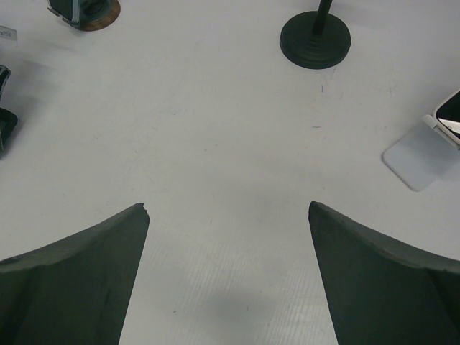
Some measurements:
### Would the white stand at pixel (x=425, y=154) need to be nudged right or left to be horizontally centred in the image?
left

### To end up at the dark phone at pixel (x=448, y=114), does the black stand at pixel (x=315, y=41) have to move farther from the camera or closer to it?
closer

### Which way must the dark phone at pixel (x=448, y=114) move to reach the black stand at pixel (x=315, y=41), left or right?
left

### With the white stand at pixel (x=425, y=154) as the fixed target, is the black stand at pixel (x=315, y=41) moved down or up in the image?
down

### Up or down in the image: which way must the dark phone at pixel (x=448, y=114) move to reach the black stand at pixel (x=315, y=41)?
up

